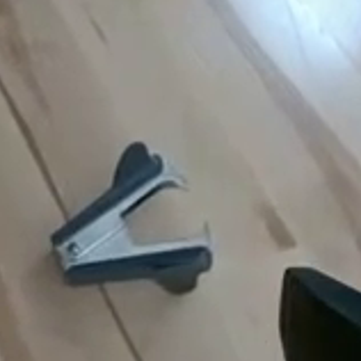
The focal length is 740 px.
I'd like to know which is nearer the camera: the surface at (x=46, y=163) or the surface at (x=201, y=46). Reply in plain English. The surface at (x=46, y=163) and the surface at (x=201, y=46) differ in depth, and the closer of them is the surface at (x=46, y=163).
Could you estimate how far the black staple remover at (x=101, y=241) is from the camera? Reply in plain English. The camera sees the black staple remover at (x=101, y=241) at a depth of 0.265m.
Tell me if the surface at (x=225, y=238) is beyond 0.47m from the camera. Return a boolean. false
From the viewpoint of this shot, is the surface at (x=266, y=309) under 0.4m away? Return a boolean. true
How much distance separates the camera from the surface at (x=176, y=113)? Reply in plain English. The z-distance from the camera to the surface at (x=176, y=113) is 0.328m.
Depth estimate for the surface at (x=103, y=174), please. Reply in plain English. From the lens, the surface at (x=103, y=174) is about 0.298m away.
